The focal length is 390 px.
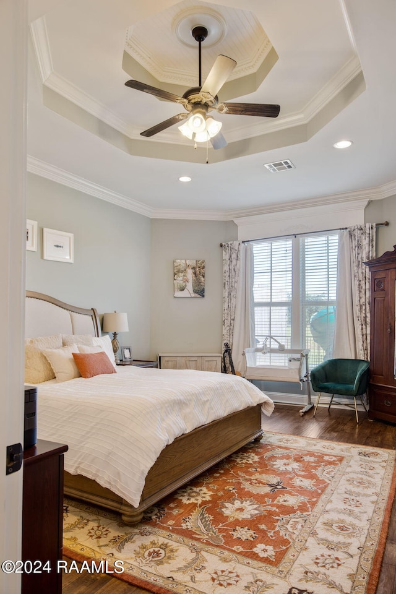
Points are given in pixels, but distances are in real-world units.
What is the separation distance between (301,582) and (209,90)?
2860 millimetres

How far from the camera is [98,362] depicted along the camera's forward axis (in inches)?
141

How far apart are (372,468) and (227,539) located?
1.63m

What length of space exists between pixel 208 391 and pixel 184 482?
2.27ft

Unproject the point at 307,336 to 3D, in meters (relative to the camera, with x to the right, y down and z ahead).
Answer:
(1.58, 0.57, 5.67)

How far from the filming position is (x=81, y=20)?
256cm

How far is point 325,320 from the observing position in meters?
5.53

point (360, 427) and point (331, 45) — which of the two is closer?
point (331, 45)

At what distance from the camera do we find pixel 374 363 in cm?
474

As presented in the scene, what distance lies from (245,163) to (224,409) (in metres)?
2.62

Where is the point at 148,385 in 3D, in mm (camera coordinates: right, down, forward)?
(-384, 680, 3047)

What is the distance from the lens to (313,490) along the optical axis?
9.14 feet

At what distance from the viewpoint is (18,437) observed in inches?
36.6

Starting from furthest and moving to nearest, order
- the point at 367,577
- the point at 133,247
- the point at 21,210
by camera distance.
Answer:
1. the point at 133,247
2. the point at 367,577
3. the point at 21,210

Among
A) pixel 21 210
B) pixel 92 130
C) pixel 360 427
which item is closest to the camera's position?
pixel 21 210

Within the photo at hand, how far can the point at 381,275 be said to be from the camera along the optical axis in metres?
4.71

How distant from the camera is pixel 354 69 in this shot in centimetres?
296

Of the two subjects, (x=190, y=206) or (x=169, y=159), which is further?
(x=190, y=206)

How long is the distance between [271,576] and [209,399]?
138 centimetres

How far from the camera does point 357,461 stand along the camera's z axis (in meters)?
3.34

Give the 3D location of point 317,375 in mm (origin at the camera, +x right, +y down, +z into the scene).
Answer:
(1505, 989, 4988)

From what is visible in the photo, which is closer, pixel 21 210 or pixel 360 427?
pixel 21 210

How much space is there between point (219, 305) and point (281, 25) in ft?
13.4
